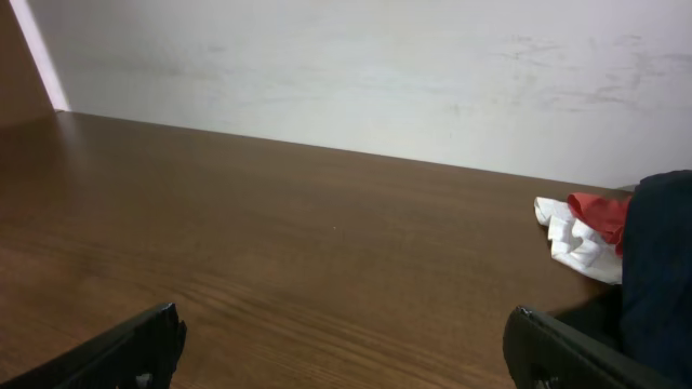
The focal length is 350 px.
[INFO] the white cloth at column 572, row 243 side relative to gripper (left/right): right
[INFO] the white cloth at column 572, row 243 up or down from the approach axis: down
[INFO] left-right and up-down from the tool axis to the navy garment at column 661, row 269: right: 27.4 centimetres / down: 11.3 centimetres
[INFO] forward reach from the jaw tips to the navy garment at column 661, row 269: 17.6 centimetres
